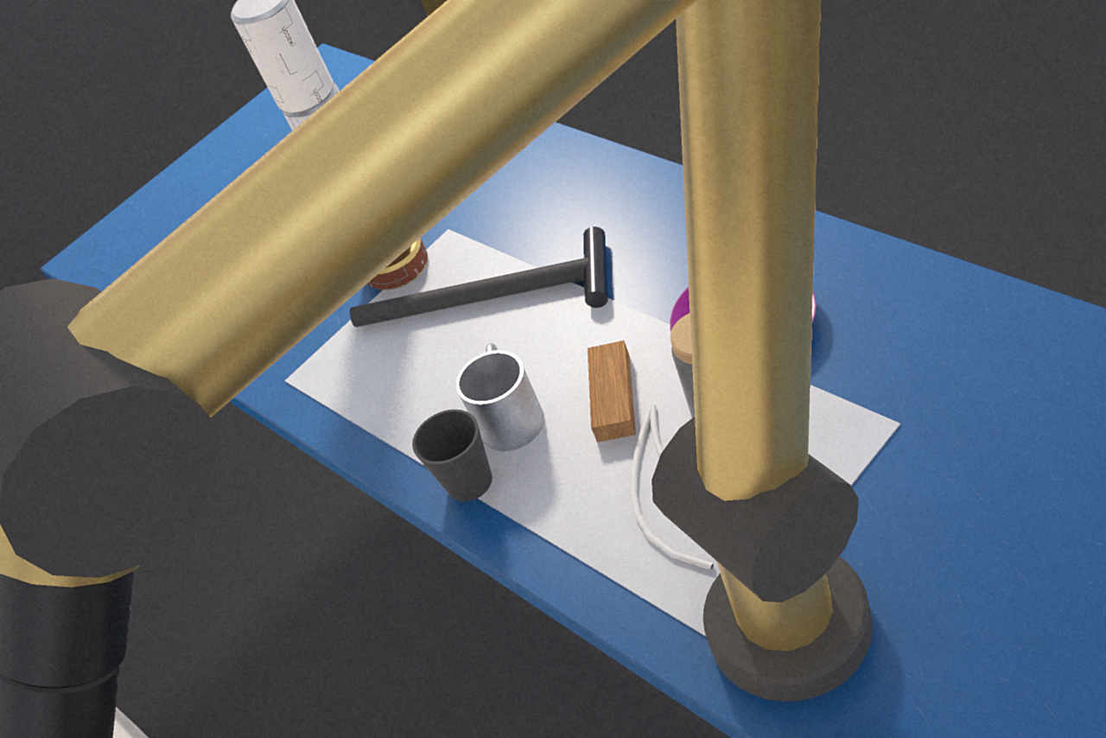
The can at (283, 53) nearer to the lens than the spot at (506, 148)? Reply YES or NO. NO
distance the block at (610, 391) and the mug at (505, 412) 0.11 meters
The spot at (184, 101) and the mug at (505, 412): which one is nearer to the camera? The mug at (505, 412)
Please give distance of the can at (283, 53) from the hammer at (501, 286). 0.36 meters
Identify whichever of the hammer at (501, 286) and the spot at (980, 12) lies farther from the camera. The spot at (980, 12)
